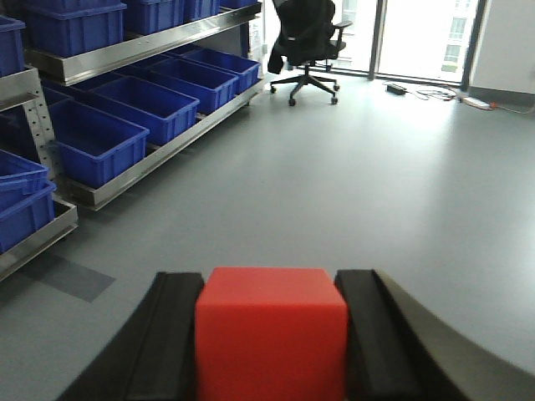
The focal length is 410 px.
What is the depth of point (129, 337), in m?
0.088
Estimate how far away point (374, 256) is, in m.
1.708
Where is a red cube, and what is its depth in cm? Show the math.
Location: (272, 323)
Opposite edges: (196, 334), (346, 334)
Span in the image = 346 - 196 = 150 px
Physical span: about 3.3 cm
Depth = focal length * physical span / span in the image = 410 * 3.3 / 150 = 9.0 cm
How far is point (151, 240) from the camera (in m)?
1.810
